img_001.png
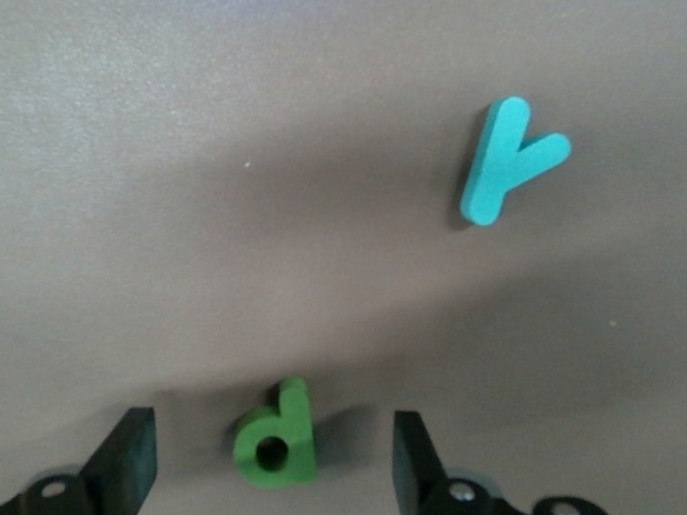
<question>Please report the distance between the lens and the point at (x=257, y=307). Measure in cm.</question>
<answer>~15.7 cm</answer>
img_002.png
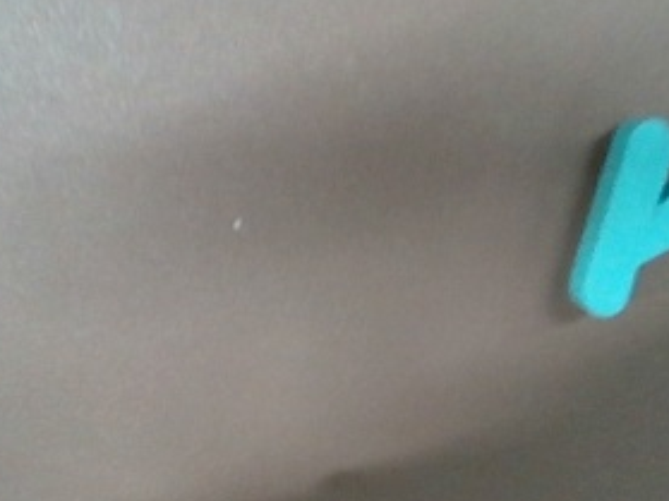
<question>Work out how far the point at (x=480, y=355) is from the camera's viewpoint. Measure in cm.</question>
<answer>~17.3 cm</answer>
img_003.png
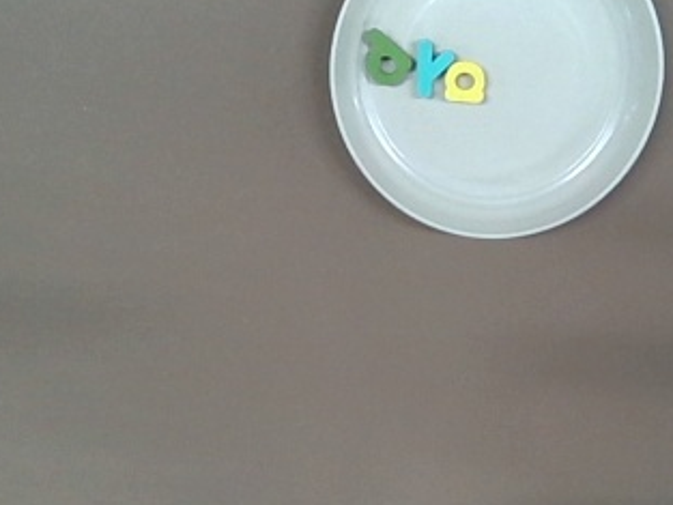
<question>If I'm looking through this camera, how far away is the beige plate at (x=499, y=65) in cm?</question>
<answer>~50.6 cm</answer>
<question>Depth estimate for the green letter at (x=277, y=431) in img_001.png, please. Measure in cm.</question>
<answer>~15.9 cm</answer>
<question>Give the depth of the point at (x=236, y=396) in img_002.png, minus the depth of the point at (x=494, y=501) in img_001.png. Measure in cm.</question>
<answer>5.7 cm</answer>
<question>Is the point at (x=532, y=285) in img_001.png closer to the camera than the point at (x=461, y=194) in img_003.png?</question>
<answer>yes</answer>
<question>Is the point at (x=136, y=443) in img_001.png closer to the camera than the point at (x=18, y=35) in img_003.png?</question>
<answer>yes</answer>
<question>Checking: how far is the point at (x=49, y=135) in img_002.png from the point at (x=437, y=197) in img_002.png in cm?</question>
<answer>~7.0 cm</answer>
